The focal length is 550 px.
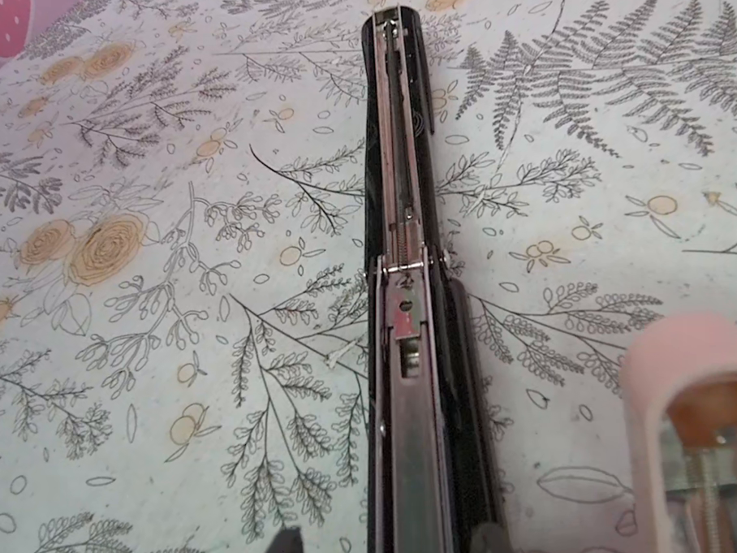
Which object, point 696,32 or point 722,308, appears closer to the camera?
point 722,308

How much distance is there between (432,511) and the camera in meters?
0.119

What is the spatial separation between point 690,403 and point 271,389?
0.131 m

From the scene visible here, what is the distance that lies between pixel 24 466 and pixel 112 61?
0.267 m

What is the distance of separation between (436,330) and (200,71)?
9.88 inches

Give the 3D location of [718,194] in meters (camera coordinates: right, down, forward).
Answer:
(0.115, -0.025, 0.173)

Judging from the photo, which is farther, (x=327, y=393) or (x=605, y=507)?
(x=327, y=393)

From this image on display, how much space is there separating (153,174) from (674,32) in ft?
0.819

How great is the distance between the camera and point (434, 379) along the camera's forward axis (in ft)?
0.451

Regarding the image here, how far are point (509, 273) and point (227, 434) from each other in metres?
0.104

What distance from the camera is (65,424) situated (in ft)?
0.663

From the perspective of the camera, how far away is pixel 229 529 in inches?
6.35

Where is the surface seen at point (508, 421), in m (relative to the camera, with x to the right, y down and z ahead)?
(0.040, 0.038, 0.153)

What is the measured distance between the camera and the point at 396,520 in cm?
12.1

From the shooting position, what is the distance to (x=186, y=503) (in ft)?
0.558

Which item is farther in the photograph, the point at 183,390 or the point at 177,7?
the point at 177,7

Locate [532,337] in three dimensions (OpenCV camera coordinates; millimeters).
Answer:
(50, 17, 165)

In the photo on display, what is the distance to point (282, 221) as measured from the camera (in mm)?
228

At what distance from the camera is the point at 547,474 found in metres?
0.143

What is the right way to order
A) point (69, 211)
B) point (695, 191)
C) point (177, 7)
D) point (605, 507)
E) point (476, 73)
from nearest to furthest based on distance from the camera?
point (605, 507)
point (695, 191)
point (476, 73)
point (69, 211)
point (177, 7)

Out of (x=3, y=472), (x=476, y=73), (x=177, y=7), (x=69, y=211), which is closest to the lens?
(x=3, y=472)

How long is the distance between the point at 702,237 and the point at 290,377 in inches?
5.42

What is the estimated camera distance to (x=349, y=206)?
0.726ft
